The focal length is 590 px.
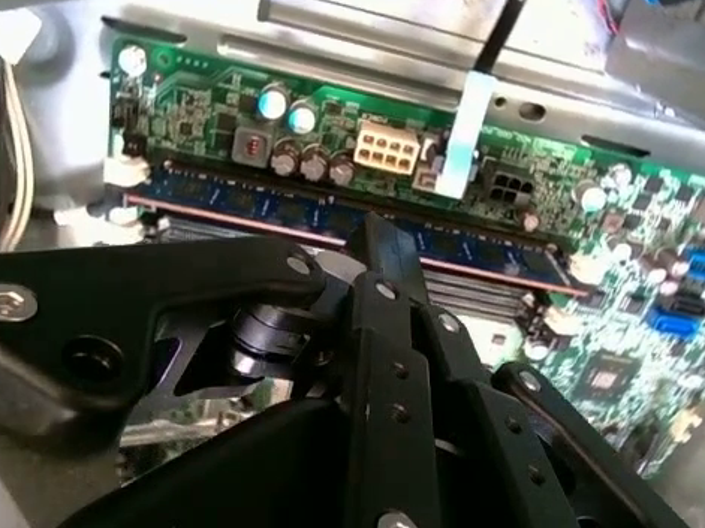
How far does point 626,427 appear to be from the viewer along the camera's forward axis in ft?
0.813

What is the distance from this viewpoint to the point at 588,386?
23.6 cm

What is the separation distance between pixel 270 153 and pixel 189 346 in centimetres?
10.1

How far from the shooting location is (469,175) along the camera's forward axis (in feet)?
0.611

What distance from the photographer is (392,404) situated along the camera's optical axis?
8.2 cm

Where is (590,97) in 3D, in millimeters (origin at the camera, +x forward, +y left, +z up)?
(195, -79, 55)

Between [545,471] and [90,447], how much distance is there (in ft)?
0.196

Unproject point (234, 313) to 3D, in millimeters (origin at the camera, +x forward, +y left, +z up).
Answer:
(100, 20, -8)

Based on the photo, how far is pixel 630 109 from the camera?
0.196m

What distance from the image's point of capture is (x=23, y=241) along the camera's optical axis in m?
0.214

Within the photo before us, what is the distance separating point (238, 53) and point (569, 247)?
0.128m

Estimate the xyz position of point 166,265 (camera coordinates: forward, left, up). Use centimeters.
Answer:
(9.1, 2.9, 0.0)

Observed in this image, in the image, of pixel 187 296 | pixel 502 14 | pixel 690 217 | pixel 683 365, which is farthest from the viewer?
pixel 683 365

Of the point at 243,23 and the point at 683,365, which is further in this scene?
the point at 683,365

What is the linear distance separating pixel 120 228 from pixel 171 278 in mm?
105

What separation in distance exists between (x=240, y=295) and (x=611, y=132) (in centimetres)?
15.3

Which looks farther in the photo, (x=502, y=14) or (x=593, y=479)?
(x=502, y=14)

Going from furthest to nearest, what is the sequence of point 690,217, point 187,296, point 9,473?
point 690,217, point 187,296, point 9,473

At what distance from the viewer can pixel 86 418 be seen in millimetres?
64

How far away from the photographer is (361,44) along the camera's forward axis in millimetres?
185

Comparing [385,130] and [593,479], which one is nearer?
[593,479]

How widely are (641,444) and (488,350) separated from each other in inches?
3.16

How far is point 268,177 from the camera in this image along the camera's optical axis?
186 mm
